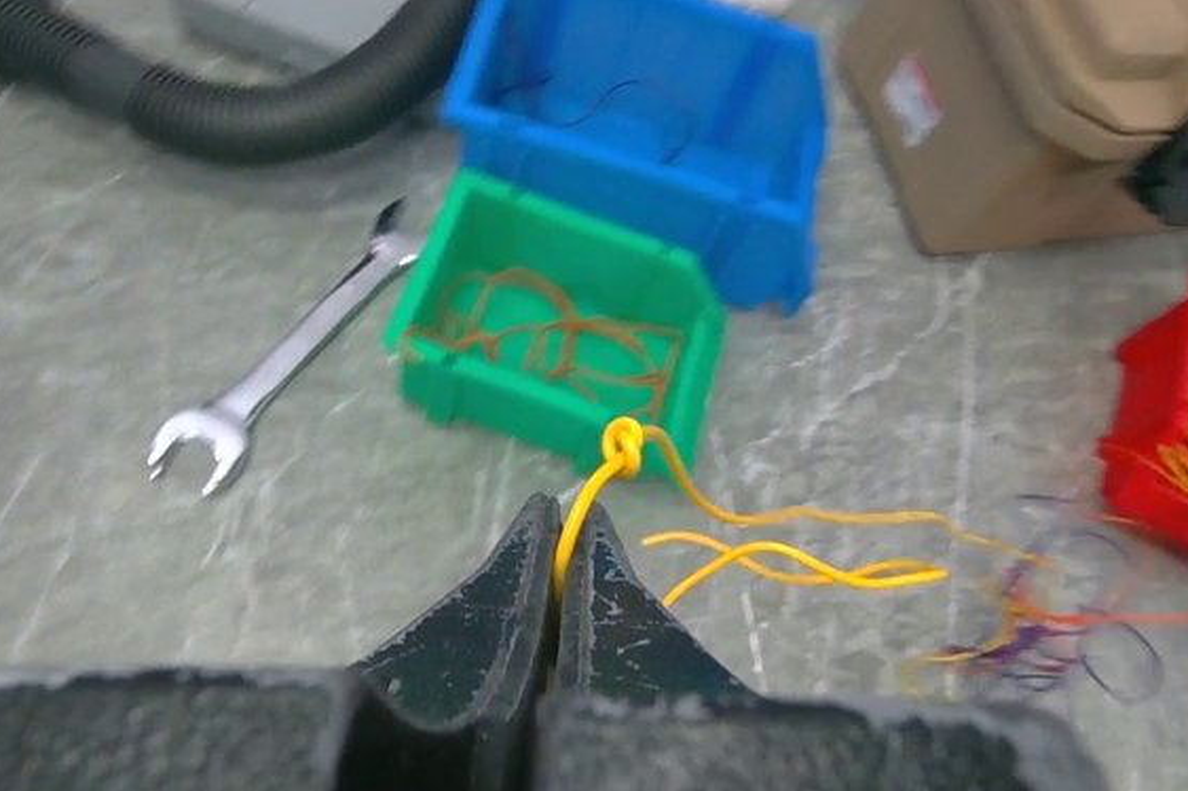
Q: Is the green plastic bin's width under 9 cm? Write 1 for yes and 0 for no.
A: 0
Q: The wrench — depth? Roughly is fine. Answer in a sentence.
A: From the viewpoint of this photo, the wrench is 49 cm away.
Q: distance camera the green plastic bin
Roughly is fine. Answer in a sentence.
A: The green plastic bin lies at roughly 53 cm from the camera.
